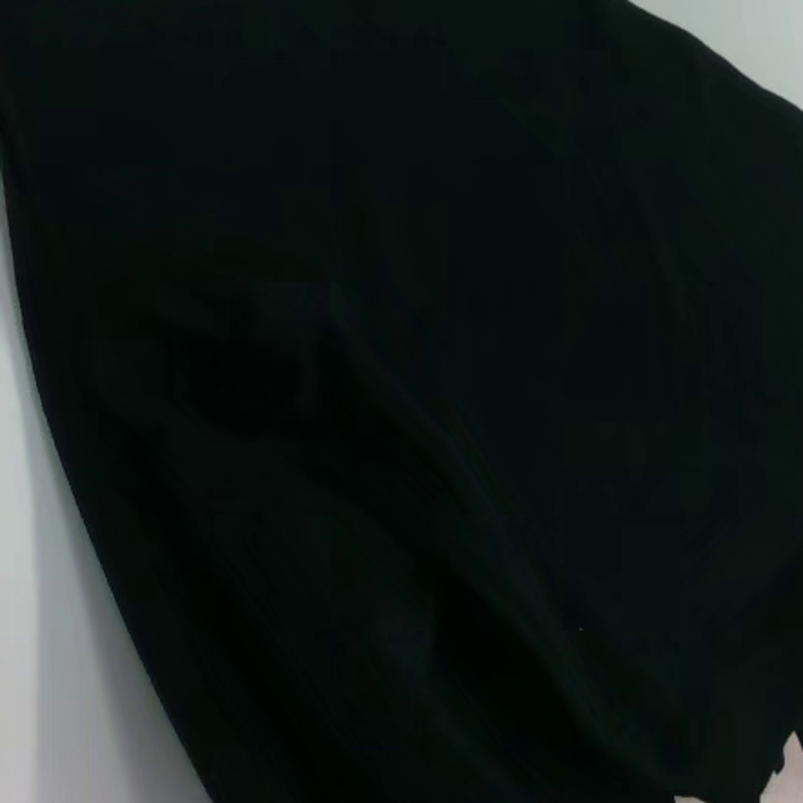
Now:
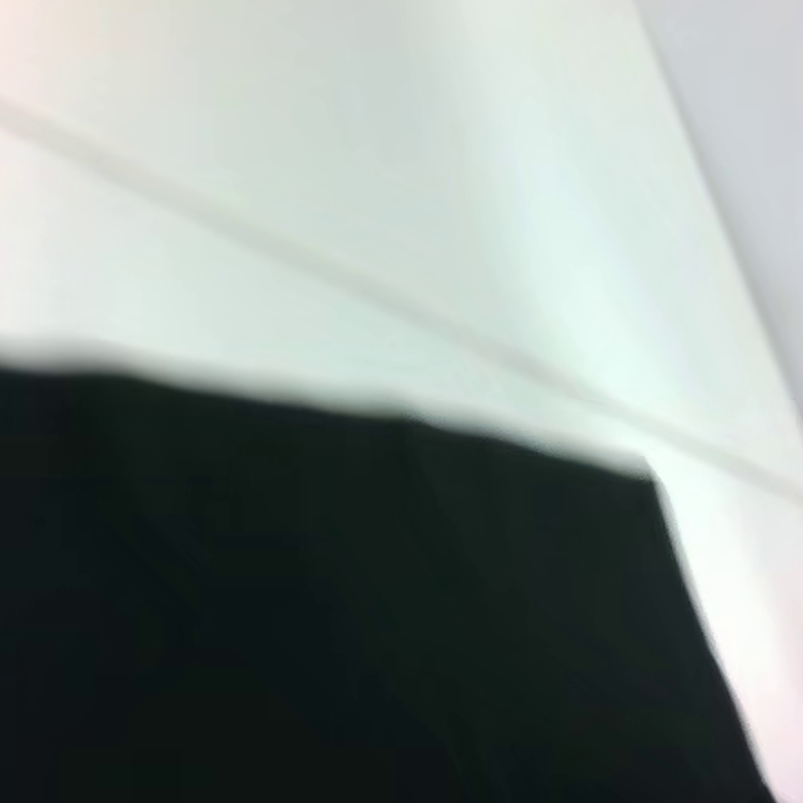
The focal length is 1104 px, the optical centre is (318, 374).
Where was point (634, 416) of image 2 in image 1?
out of view
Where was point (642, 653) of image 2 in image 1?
out of view
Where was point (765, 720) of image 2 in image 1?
out of view
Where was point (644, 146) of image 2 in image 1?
out of view
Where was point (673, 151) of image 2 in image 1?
out of view
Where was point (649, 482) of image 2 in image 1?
out of view
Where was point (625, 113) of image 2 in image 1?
out of view
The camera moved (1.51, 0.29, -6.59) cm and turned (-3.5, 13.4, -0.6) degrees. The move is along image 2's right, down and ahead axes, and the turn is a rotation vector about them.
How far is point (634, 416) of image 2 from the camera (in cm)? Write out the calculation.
Match in image 1: out of view, so can't triangulate
Depth ≈ 67.2 cm
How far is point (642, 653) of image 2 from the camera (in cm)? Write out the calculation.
Match in image 1: out of view, so can't triangulate
Depth ≈ 53.2 cm
